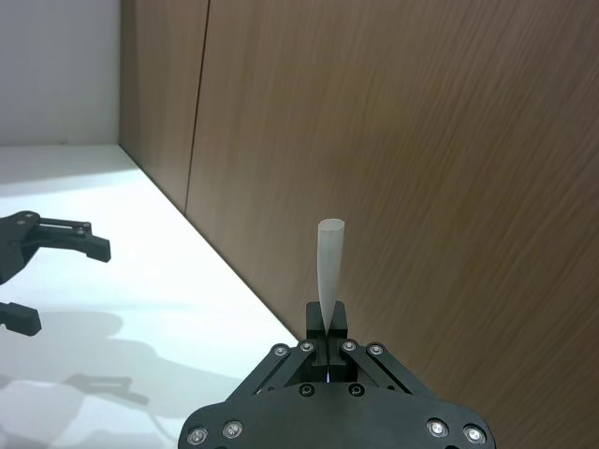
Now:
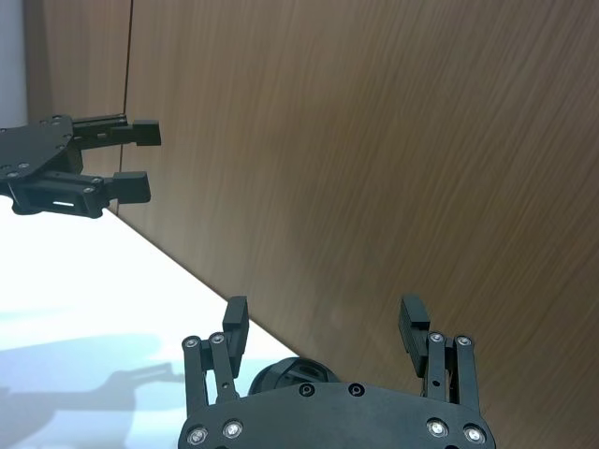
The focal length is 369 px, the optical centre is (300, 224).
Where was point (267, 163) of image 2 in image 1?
[321, 187]
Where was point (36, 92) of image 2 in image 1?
[126, 96]
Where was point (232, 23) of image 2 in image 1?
[296, 42]
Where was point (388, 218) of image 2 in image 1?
[444, 264]
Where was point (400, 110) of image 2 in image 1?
[466, 148]
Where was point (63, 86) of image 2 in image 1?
[147, 93]
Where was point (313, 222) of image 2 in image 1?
[363, 254]
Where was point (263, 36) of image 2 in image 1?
[325, 57]
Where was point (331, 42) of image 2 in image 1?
[395, 67]
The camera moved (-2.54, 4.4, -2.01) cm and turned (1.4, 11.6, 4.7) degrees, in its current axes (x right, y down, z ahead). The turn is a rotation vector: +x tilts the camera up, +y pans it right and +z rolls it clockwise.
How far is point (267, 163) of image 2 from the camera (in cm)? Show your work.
Match in image 1: (321, 187)
Lens distortion: small
Without the rotation = (321, 187) rotated by (-1.4, -11.6, -4.7) degrees = (243, 197)
Parallax in y = 197 - 163 = 34 px
Pixels from centre = 197 - 224 = -27 px
Depth = (focal length · move down - pixels from centre · move ahead) / parallax = (369 · 4.4 - (-27) · (-2.01)) / 34 = (1623.6 - 54.27) / 34 = 1569.33 / 34 = 46.2 cm
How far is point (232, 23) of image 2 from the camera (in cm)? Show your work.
Match in image 1: (296, 42)
Lens distortion: small
Without the rotation = (296, 42) rotated by (-1.4, -11.6, -4.7) degrees = (206, 52)
Parallax in y = 52 - 23 = 29 px
Pixels from centre = 52 - 224 = -172 px
Depth = (focal length · move down - pixels from centre · move ahead) / parallax = (369 · 4.4 - (-172) · (-2.01)) / 29 = (1623.6 - 345.72) / 29 = 1277.88 / 29 = 44.1 cm
